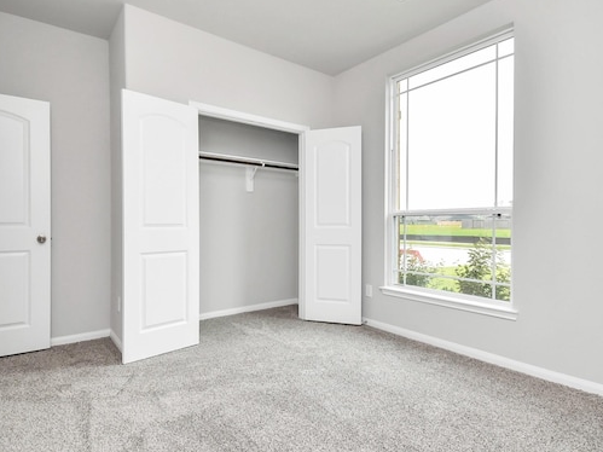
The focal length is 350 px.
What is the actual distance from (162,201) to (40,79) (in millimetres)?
1523

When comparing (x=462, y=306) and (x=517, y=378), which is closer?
(x=517, y=378)

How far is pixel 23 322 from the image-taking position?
113 inches

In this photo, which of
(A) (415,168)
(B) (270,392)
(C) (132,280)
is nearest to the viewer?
(B) (270,392)

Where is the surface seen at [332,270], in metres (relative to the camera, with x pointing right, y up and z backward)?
(0.33, -0.47, -3.72)

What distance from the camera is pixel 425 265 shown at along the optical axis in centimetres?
328

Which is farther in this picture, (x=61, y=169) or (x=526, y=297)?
(x=61, y=169)

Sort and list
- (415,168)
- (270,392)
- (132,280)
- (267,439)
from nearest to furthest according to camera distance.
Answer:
(267,439) < (270,392) < (132,280) < (415,168)

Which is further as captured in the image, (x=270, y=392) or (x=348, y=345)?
(x=348, y=345)

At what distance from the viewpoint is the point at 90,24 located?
3.02 metres

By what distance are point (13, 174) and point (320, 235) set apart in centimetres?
272

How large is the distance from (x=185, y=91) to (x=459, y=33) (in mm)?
2367

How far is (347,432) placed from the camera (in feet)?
5.79

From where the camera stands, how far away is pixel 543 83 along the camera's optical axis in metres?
2.43

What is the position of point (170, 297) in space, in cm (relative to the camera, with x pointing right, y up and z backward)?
(-106, -58, -286)

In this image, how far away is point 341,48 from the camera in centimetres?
347

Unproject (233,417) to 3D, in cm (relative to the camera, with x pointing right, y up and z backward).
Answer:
(-36, -102, -189)

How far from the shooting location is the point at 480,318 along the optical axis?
108 inches

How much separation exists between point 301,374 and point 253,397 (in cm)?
44

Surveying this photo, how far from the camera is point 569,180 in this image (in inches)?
91.3

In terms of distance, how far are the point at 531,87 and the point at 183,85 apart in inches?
108

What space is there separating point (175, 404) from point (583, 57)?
3.31 meters

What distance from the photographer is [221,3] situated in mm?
2754
